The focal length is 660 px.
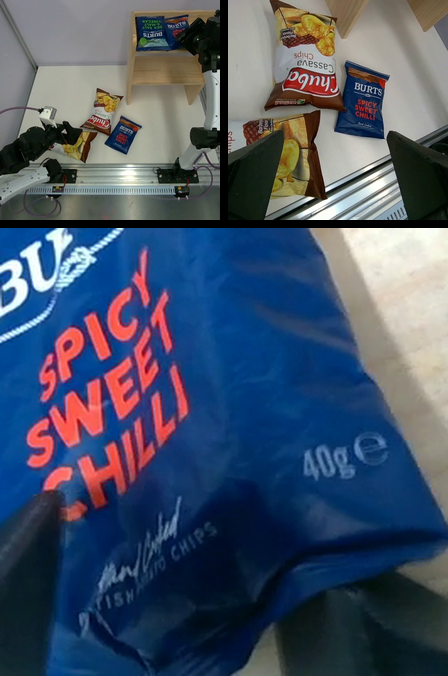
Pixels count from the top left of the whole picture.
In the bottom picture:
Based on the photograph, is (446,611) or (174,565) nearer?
(446,611)

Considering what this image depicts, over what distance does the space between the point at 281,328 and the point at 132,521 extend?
0.049m

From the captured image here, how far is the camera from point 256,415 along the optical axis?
115mm

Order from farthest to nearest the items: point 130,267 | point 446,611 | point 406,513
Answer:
point 130,267 > point 406,513 > point 446,611

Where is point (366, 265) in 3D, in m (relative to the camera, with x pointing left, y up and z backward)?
(-0.034, 0.045, -0.159)

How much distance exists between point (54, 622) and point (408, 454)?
8.2 centimetres

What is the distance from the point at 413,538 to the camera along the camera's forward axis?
0.108m

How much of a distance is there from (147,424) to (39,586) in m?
0.040

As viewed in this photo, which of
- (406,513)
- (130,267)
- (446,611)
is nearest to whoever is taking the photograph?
(446,611)

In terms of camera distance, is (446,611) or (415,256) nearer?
(446,611)

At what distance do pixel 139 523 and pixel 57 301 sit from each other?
2.52 inches

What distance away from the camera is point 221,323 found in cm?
12.2

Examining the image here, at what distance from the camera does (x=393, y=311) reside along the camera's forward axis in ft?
0.502

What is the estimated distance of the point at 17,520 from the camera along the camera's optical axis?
0.414ft

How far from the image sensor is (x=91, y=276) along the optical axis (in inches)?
6.06

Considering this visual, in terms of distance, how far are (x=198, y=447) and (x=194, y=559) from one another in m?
0.020

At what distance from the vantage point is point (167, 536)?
0.124 meters

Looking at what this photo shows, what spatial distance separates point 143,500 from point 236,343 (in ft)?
0.120

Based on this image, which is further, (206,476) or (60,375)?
(60,375)

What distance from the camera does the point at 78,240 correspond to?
0.528 ft

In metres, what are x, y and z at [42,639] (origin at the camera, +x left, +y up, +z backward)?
(0.037, -0.038, -0.134)

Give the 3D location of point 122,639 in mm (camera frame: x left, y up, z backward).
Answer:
(20, -37, -131)

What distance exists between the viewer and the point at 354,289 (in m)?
0.160
